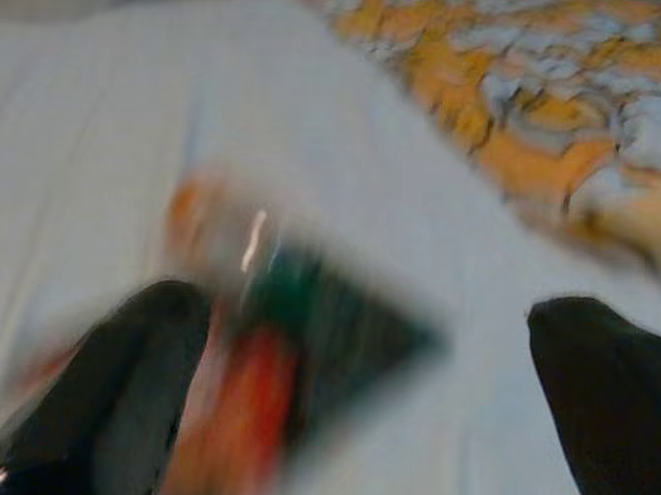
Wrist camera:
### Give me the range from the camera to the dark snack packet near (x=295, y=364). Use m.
0.288 meters

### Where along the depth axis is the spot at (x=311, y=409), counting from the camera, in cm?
26.7 centimeters

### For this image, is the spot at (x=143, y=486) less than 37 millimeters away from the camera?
no

